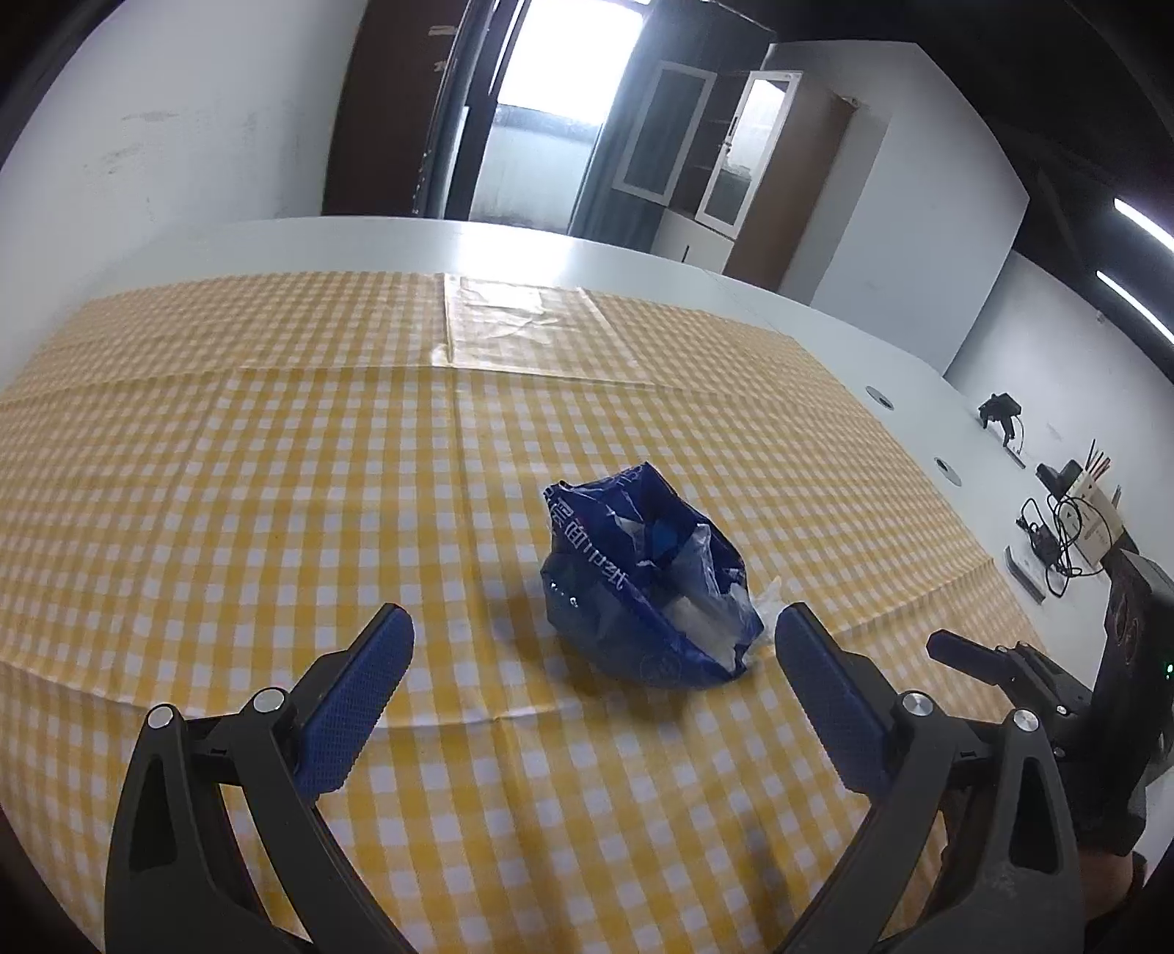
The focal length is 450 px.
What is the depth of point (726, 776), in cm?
18.6
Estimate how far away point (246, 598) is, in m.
0.177
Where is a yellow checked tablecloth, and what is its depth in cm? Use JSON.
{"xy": [294, 456], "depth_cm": 25.3}
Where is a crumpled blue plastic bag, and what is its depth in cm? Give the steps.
Pixel: (646, 580)
Opposite edges: (622, 470), (670, 688)
Size in the image = √((670 - 622)² + (688 - 470)²) = 223 px
Real size ≈ 10.5 cm
Depth = focal length × real size / size in the image = 450 × 10.5 / 223 = 21.2 cm
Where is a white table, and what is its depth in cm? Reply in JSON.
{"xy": [724, 296], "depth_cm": 85.0}
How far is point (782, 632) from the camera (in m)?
0.113
